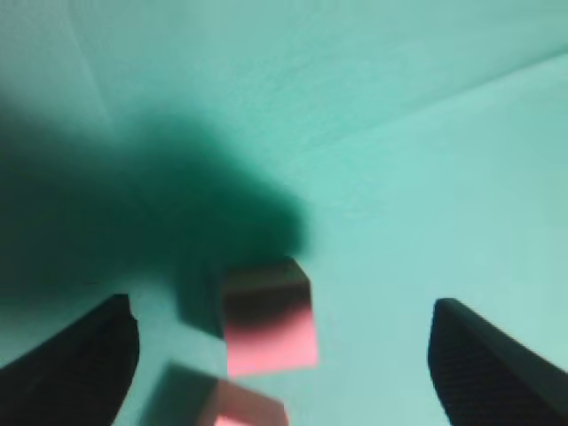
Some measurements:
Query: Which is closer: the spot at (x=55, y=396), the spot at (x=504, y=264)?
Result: spot at (x=55, y=396)
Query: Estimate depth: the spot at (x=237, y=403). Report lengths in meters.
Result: 0.179
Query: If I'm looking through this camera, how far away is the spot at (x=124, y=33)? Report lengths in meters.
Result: 0.167
